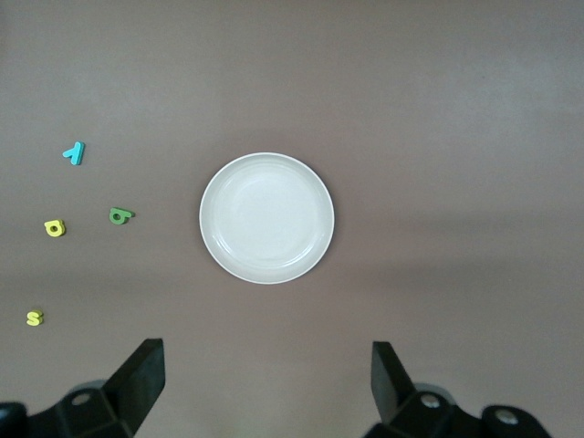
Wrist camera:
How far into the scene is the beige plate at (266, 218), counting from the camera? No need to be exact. I'd say 54 centimeters.
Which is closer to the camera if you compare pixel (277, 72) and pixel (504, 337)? Pixel (277, 72) is nearer the lens.
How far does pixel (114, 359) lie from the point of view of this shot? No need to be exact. It's roughly 60 centimeters from the lens.
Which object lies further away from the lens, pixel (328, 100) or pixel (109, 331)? Probably pixel (109, 331).
